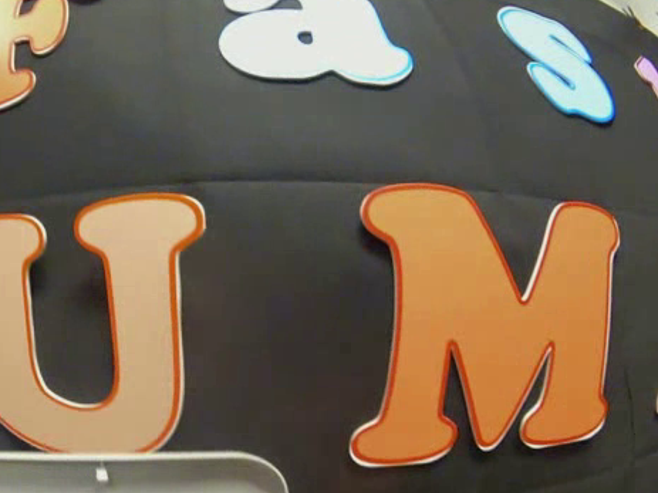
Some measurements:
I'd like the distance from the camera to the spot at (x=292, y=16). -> 23.6 in.
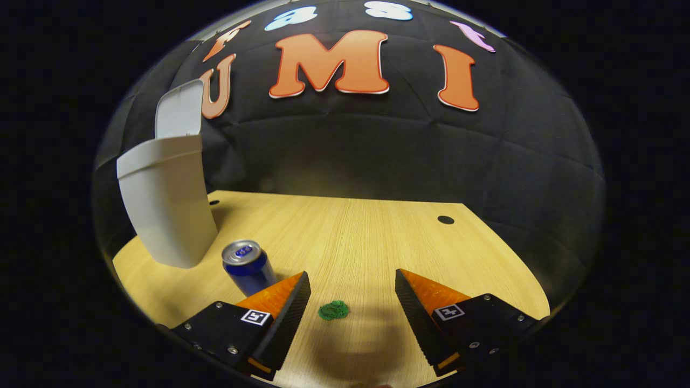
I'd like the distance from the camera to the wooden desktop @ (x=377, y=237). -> 14.2 in.
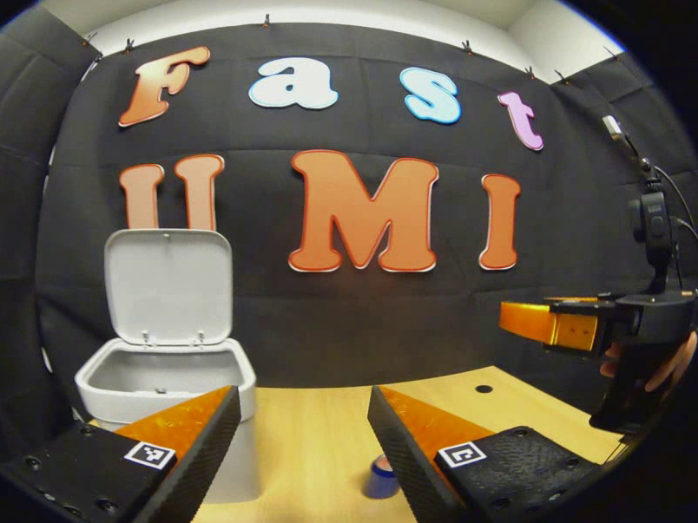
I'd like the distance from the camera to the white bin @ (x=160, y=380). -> 15.1 in.
